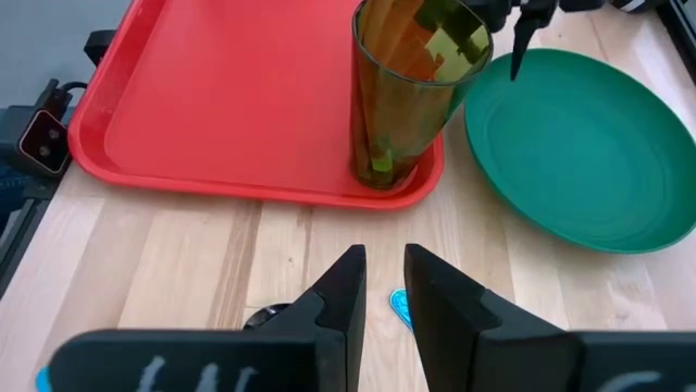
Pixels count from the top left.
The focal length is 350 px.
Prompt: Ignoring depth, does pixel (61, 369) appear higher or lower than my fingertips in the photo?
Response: lower

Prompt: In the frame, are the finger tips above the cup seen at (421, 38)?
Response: no

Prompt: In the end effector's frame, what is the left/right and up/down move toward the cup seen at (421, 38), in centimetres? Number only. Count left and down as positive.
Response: [-4.2, -7.4]

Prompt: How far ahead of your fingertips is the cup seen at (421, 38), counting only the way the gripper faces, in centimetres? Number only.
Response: 18.4

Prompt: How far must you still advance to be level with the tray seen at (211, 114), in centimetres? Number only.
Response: 27.3

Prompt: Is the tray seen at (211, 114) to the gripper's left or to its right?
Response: left

